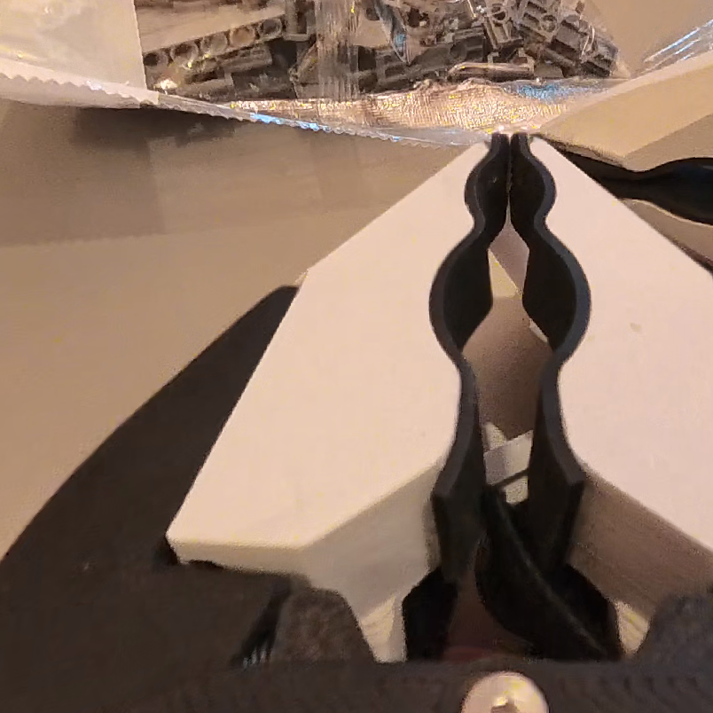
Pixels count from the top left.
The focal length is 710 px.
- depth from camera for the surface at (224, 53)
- 7.7 in.
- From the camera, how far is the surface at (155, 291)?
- 8.1 in.
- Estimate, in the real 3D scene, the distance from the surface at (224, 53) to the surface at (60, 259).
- 2.7 in.
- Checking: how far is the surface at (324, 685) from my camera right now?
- 2.3 in.
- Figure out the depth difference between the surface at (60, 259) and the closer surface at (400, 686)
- 6.0 in.
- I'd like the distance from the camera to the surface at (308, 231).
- 8.2 in.
